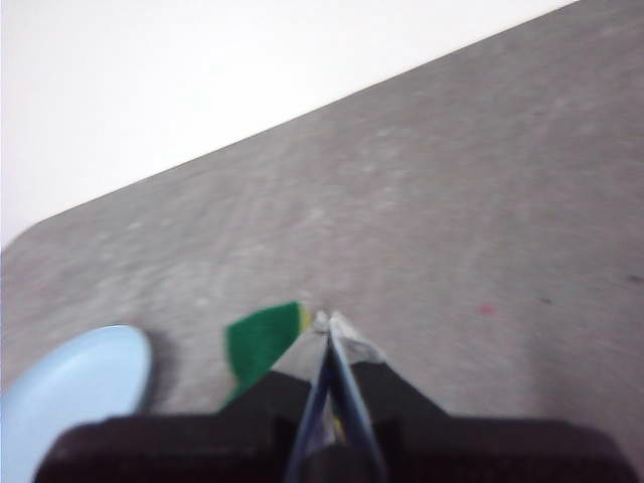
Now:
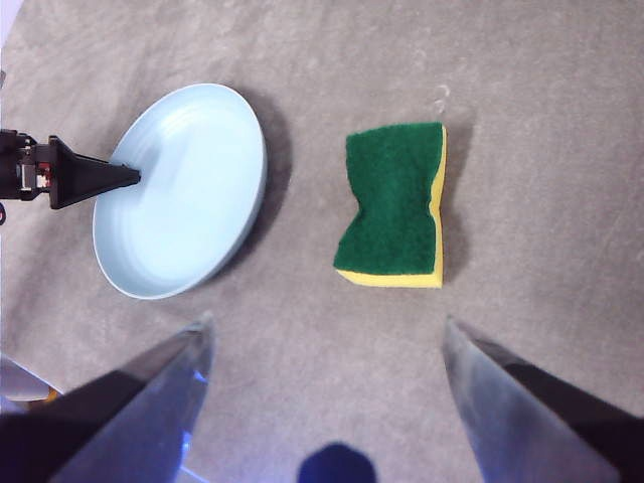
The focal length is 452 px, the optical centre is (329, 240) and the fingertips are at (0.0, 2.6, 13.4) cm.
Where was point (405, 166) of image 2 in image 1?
[271, 334]
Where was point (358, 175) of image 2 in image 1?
[235, 352]
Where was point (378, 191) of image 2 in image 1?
[252, 358]
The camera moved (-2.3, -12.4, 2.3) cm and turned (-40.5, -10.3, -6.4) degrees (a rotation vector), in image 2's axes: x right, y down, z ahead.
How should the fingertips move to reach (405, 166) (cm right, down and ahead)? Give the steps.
Same point in image 1: (271, 334)
Lens distortion: small
With the camera's turn undone = (271, 334) rotated by (40.5, 10.3, 6.4) degrees = (363, -11)
Shift in y = -11 - 166 = -177 px
Pixels from centre = -11 - 240 = -251 px
Depth = (focal length * move down - pixels from centre * move ahead) / shift = (452 * (-12.4) - (-251) * 2.3) / (-177) = (-5604.8 - (-577.3)) / (-177) = -5027.5 / (-177) = 28.4 cm
Right of the camera = (x - centre x) * depth / focal length = (405 - 329) * 28.4 / 452 = 4.8 cm
Down from the camera = (y - centre y) * depth / focal length = (166 - 240) * 28.4 / 452 = -4.6 cm
Offset = (right, down, depth) - fingertips = (4.8, -4.6, 28.4) - (0.0, 2.6, 13.4) = (4.8, -7.2, 15.0) cm
Is that point where the fingertips would close? no
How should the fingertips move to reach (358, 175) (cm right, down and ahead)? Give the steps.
Same point in image 1: (235, 352)
Lens distortion: small
With the camera's turn undone = (235, 352) rotated by (40.5, 10.3, 6.4) degrees = (323, 7)
Shift in y = 7 - 175 = -168 px
Pixels from centre = 7 - 240 = -233 px
Depth = (focal length * move down - pixels from centre * move ahead) / shift = (452 * (-12.4) - (-233) * 2.3) / (-168) = (-5604.8 - (-535.9)) / (-168) = -5068.9 / (-168) = 30.2 cm
Right of the camera = (x - centre x) * depth / focal length = (358 - 329) * 30.2 / 452 = 1.9 cm
Down from the camera = (y - centre y) * depth / focal length = (175 - 240) * 30.2 / 452 = -4.3 cm
Offset = (right, down, depth) - fingertips = (1.9, -4.3, 30.2) - (0.0, 2.6, 13.4) = (1.9, -6.9, 16.8) cm
Is that point where the fingertips would close? no
